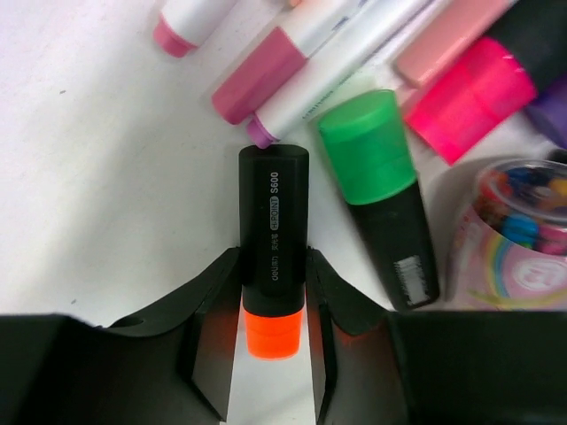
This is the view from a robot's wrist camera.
Of the point at column 305, row 243 and the point at column 69, row 41, the camera is closer to the point at column 69, row 41.
Of the point at column 53, row 166 and the point at column 328, row 290, the camera is closer to the point at column 328, row 290.
The camera is separated from the point at column 42, row 153 by 12 cm.
Seen from the camera, the point at column 106, row 74 lies at a depth of 11 cm.
The z-distance from the camera to the point at column 263, row 114 is 11 cm.
A string stretched from the point at column 53, row 166 to the point at column 328, row 290 would measure 10 cm.
